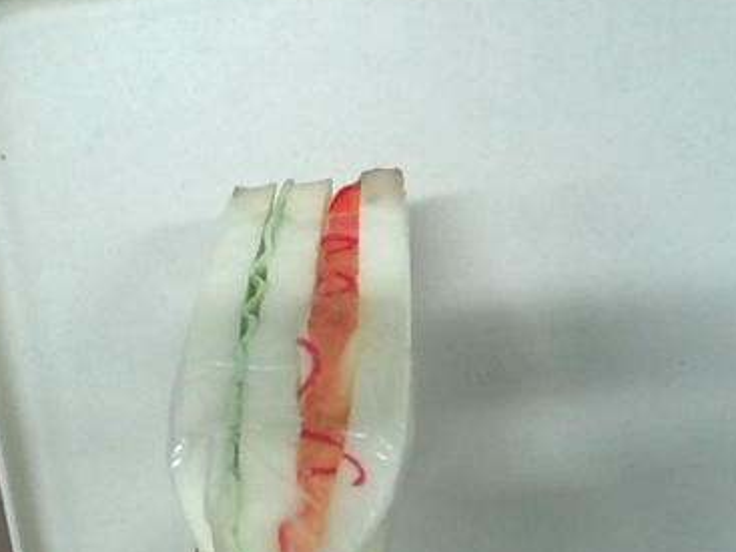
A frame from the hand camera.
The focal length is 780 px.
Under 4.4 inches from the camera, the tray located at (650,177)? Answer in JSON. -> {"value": false}
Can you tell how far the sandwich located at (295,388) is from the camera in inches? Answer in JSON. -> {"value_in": 5.8}
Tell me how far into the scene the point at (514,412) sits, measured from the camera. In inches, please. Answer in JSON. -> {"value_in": 10.1}
